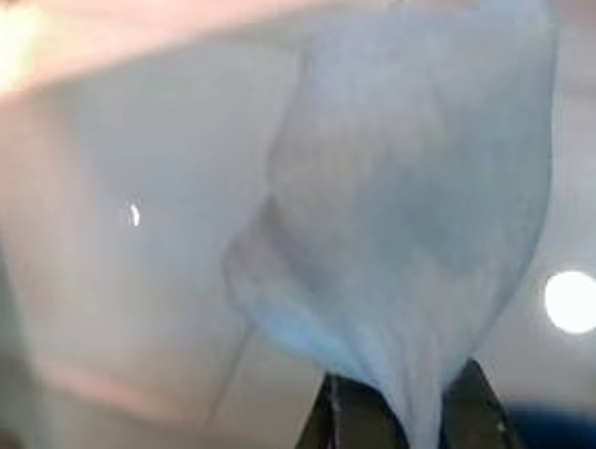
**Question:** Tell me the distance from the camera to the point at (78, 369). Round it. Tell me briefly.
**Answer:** Estimated at 0.86 m.

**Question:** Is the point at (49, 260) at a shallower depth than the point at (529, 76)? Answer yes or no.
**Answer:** no

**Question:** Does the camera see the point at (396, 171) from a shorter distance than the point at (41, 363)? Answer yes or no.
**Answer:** yes

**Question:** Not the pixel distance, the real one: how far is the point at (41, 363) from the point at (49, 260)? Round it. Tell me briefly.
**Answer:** 0.12 m or so.

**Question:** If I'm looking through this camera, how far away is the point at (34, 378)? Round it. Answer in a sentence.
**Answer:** That's 0.87 m.

